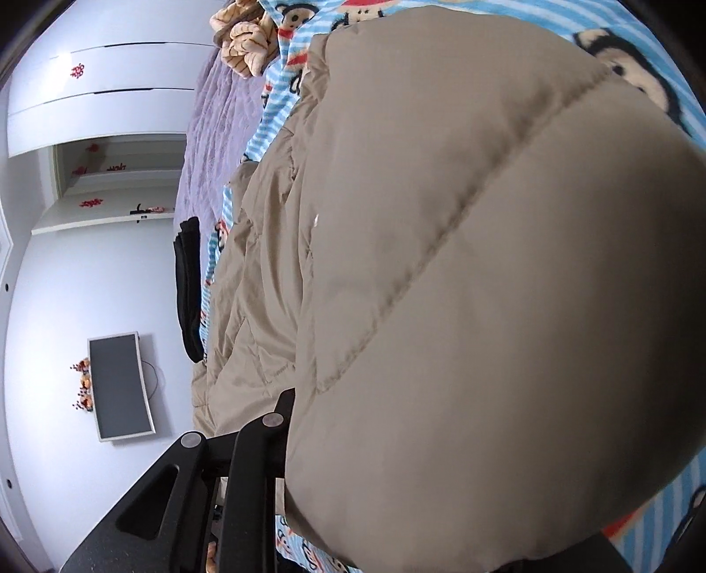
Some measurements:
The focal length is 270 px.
Along the viewing direction, how far away is pixel (217,88) (metres)?
=> Close to 0.62 m.
Along the viewing direction, how far away is pixel (398,154) (metres)?
=> Close to 0.06 m.
Along the viewing direction, how far away is pixel (174,101) (metres)?
=> Close to 1.28 m.
Along the viewing direction, how far away is pixel (167,306) (metres)?
=> Close to 1.80 m.
Along the viewing direction, how far away is pixel (172,374) (metres)?
=> Close to 1.60 m.
Along the viewing direction, how far away is pixel (128,353) (metres)?
=> Close to 1.42 m.
need distance pixel (217,88) to pixel (174,101)
I need it in metres.
=> The distance is about 1.31 m.
